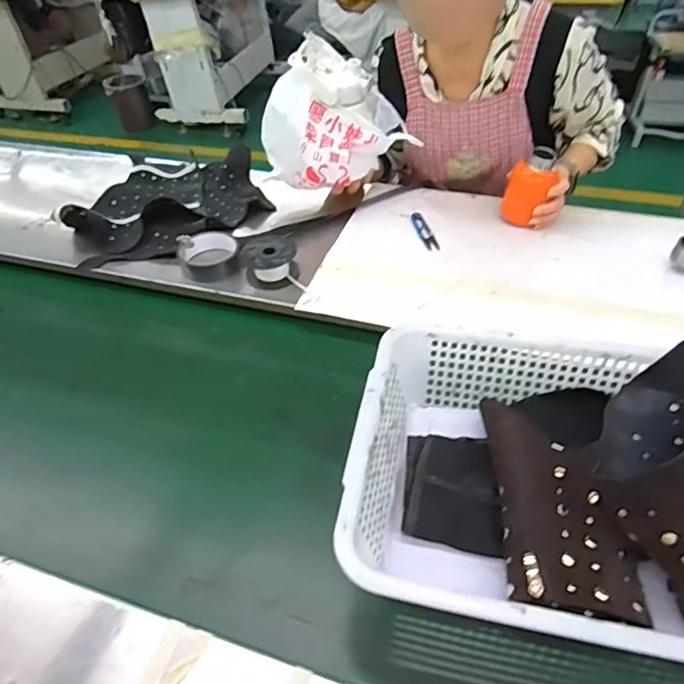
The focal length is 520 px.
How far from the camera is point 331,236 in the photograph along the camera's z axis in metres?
0.868

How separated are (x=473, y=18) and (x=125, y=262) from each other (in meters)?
0.669

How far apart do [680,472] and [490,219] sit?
22.24 inches

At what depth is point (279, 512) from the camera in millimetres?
587

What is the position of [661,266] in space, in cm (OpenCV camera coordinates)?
(47.7, -11.2, 76.9)

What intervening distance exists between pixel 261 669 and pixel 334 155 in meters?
0.697

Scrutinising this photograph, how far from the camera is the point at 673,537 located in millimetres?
410

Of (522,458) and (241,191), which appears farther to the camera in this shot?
(241,191)

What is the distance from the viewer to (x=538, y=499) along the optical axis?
0.482m

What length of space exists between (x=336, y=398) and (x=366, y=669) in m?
0.298

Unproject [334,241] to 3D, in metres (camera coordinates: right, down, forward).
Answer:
(-0.013, -0.168, 0.863)

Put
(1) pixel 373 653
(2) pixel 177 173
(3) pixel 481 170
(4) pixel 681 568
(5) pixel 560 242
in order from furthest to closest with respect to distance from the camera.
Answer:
1. (2) pixel 177 173
2. (3) pixel 481 170
3. (5) pixel 560 242
4. (1) pixel 373 653
5. (4) pixel 681 568

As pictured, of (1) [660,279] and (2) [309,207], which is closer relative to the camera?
(1) [660,279]

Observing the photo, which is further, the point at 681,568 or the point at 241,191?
the point at 241,191

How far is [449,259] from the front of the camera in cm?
80.6

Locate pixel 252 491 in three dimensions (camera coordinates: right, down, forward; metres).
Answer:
(-0.102, 0.172, 0.592)

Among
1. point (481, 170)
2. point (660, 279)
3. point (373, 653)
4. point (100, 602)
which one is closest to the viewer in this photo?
point (100, 602)

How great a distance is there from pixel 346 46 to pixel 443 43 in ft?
6.647

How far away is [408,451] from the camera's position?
1.925ft

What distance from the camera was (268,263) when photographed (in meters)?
0.755

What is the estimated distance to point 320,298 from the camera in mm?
748

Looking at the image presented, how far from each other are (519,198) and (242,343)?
1.637ft

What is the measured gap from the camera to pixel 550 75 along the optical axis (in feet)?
2.706
